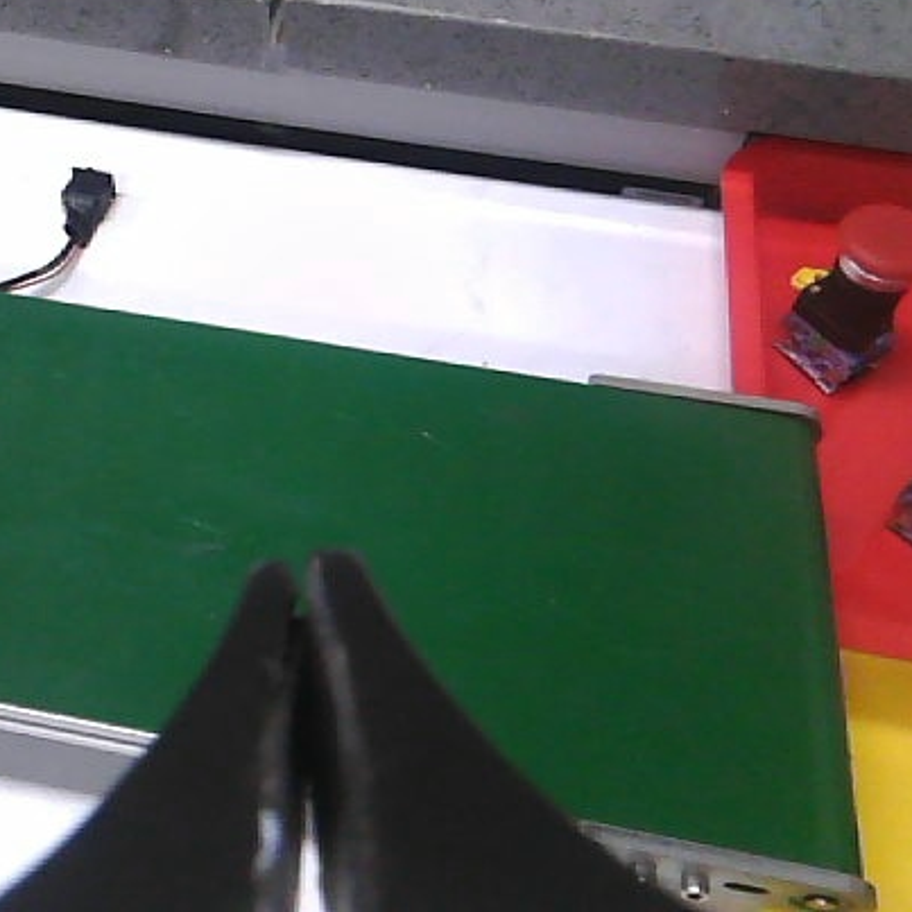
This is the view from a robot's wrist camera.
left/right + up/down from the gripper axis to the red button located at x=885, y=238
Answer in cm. right by 21.7 cm; down by 4.0 cm
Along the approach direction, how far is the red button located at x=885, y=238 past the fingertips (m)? 0.312 m
